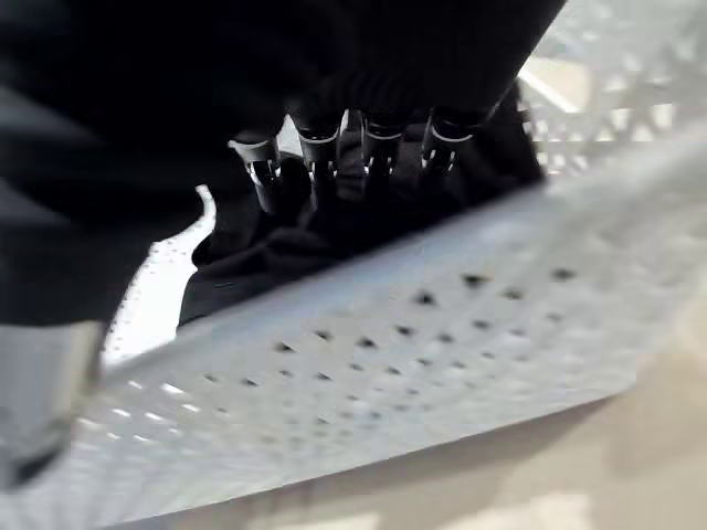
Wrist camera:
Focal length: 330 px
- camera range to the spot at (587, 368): 12.6 centimetres
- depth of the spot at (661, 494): 12.0 centimetres
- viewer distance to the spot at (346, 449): 14.9 centimetres
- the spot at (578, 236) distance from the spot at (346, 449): 12.3 centimetres
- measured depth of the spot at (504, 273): 9.0 centimetres
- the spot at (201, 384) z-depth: 11.0 centimetres
